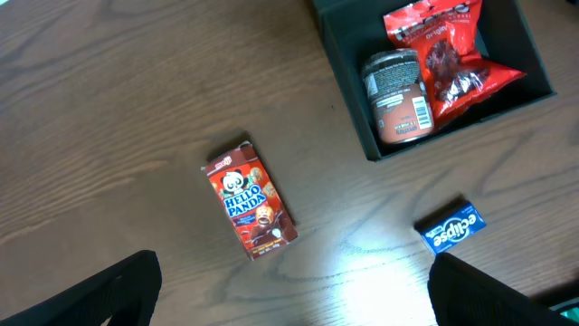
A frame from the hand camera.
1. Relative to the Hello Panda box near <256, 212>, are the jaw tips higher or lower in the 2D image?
lower
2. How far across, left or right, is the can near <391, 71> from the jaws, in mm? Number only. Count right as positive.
115
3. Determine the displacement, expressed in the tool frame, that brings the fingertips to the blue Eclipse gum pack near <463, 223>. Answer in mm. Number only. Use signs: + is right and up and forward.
[223, -164, 234]
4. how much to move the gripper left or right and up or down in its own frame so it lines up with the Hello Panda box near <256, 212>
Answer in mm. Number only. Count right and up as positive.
[-45, -156]
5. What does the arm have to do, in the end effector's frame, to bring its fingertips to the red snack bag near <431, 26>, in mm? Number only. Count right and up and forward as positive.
[172, 64, 324]
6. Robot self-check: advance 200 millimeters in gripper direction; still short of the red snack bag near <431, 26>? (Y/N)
Y
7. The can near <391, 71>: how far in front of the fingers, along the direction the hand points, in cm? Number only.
27.8
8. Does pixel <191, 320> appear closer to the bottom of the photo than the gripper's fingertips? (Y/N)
Y
